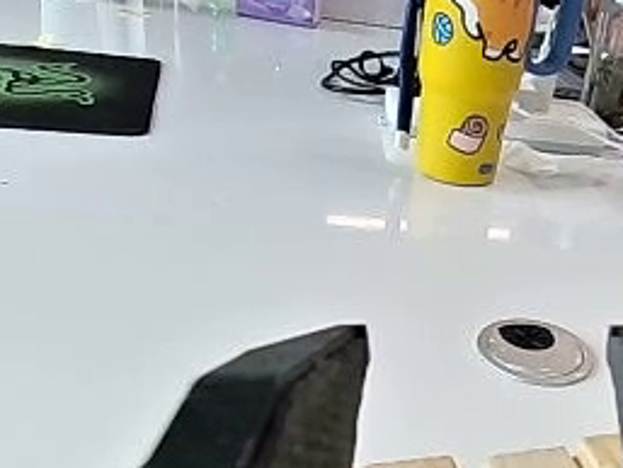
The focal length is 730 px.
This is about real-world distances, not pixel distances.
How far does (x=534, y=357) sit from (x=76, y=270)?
0.229m

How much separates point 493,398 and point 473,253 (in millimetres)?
158

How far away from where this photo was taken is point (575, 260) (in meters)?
0.448

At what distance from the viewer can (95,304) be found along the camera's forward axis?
0.367 metres

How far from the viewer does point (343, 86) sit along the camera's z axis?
2.750ft

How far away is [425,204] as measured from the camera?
52.3 cm

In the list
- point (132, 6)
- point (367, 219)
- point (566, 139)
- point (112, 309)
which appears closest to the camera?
point (112, 309)

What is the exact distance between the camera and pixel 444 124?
0.556 metres

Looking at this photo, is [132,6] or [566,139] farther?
[132,6]

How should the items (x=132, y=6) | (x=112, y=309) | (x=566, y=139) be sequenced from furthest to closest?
(x=132, y=6) → (x=566, y=139) → (x=112, y=309)

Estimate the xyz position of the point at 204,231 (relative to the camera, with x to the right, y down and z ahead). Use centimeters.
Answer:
(-5.9, 0.0, 45.0)

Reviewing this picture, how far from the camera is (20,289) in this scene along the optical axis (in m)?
0.376

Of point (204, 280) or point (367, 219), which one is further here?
point (367, 219)

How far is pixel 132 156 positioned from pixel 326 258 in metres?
0.201

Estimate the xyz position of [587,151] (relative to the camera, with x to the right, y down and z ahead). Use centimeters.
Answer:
(26.0, -8.0, 66.7)

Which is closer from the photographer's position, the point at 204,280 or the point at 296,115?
the point at 204,280

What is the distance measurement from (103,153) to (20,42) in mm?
339

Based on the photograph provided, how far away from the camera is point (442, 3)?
528 millimetres

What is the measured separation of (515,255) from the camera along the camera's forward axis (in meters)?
0.449

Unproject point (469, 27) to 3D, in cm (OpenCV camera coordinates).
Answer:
(11.2, -14.6, 52.1)

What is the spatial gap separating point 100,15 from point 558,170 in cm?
65.8

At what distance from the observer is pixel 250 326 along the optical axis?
0.354m

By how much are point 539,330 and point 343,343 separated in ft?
0.927
